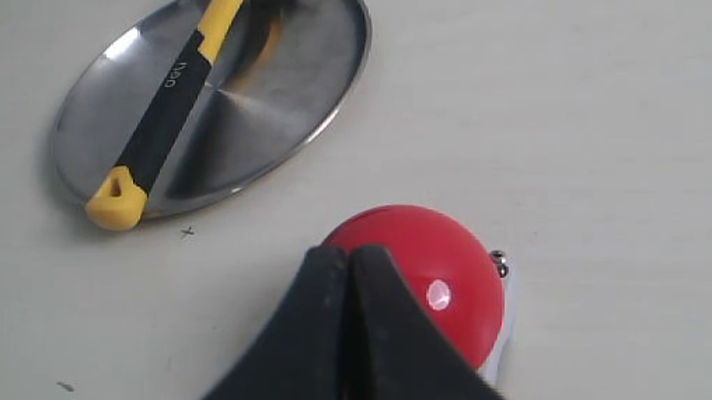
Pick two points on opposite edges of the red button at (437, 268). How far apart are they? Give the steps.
Actual size: about 8.5 cm
Edges: (369, 211), (509, 329)
Size in pixels = sqrt((509 - 369)^2 + (329 - 211)^2) = 183 px
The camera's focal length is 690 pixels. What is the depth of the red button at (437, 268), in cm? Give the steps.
Depth = focal length * actual size / size in pixels = 690 * 8.5 / 183 = 32.0 cm
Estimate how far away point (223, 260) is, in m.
0.40
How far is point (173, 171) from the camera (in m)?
0.47
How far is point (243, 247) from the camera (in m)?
0.41
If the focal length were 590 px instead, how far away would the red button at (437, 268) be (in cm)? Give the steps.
Depth = focal length * actual size / size in pixels = 590 * 8.5 / 183 = 27.4 cm
